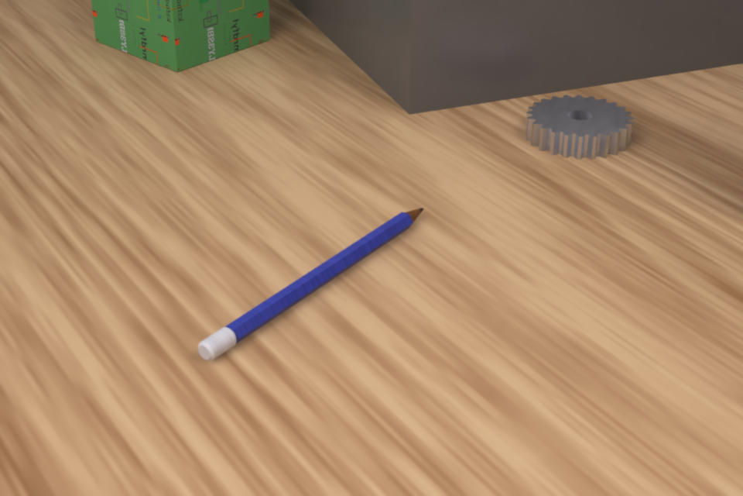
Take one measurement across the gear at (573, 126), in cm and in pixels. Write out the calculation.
Physical size ≈ 4.9 cm
Edges: (525, 123), (632, 131)
Apparent size = √((632 - 525)² + (131 - 123)²) = 107 px
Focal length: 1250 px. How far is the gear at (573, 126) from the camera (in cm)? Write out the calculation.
Distance = focal length × physical size / apparent size = 1250 × 4.9 / 107 = 57.2 cm
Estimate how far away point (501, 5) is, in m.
0.610
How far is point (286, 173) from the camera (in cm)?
56.0
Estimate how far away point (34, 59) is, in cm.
68.5
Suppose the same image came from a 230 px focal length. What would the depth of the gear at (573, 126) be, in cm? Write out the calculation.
Distance = focal length × physical size / apparent size = 230 × 4.9 / 107 = 10.5 cm
